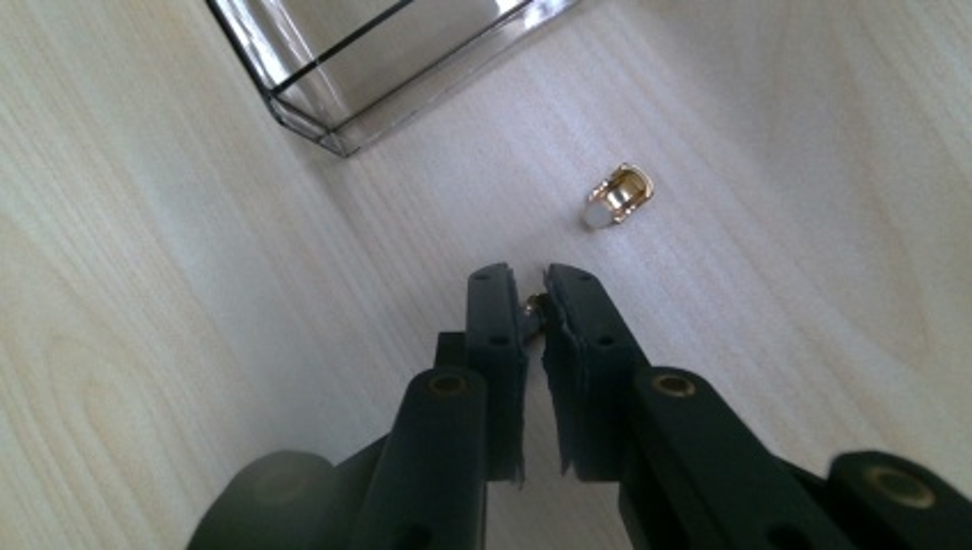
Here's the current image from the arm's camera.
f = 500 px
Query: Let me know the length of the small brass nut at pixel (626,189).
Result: 1.6 cm
